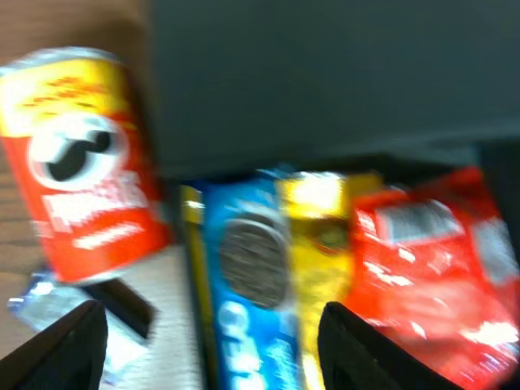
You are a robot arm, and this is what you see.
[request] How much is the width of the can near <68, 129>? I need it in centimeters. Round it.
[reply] 6 centimeters.
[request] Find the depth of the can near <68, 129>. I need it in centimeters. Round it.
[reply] 15 centimeters.
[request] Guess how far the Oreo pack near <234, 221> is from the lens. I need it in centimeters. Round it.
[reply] 17 centimeters.
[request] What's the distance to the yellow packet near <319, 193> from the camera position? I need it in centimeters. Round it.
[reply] 21 centimeters.
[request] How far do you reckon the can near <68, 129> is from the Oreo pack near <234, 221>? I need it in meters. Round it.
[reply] 0.09 meters.
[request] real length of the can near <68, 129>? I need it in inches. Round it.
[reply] 4 inches.
